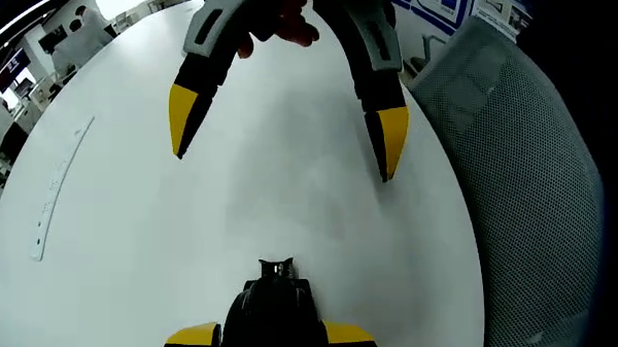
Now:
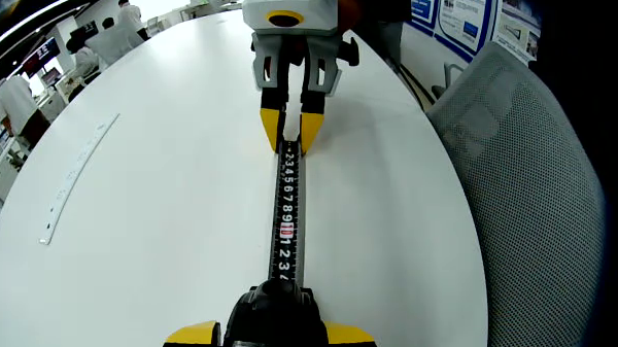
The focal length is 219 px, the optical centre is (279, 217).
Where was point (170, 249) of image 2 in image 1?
[161, 254]
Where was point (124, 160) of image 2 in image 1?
[103, 165]
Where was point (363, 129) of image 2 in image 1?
[346, 110]
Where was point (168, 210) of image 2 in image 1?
[153, 213]
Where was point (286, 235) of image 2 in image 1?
moved
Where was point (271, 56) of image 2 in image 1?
moved
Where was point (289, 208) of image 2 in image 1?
moved
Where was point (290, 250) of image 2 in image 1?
moved
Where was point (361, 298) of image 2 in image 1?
[356, 285]
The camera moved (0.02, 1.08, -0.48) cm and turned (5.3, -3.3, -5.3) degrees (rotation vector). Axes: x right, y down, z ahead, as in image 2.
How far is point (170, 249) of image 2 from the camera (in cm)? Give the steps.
Match in image 1: (161, 254)
Lens distortion: too large to triangulate
Depth by eye ≈ 18.8 cm
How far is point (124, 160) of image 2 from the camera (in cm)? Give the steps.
Match in image 1: (103, 165)
Lens distortion: too large to triangulate
Depth by eye ≈ 26.5 cm
